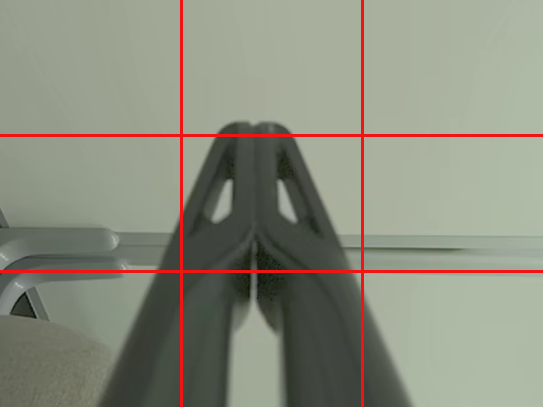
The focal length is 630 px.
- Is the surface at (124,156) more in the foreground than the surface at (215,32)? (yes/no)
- No.
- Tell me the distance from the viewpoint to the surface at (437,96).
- That's 27.7 inches.
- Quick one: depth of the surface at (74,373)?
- It's roughly 27.1 inches from the lens.
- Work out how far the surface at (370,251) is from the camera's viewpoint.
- Roughly 33.6 inches from the viewpoint.
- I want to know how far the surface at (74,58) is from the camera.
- The camera is 27.1 inches from the surface at (74,58).
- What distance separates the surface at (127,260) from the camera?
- About 35.2 inches from the camera.
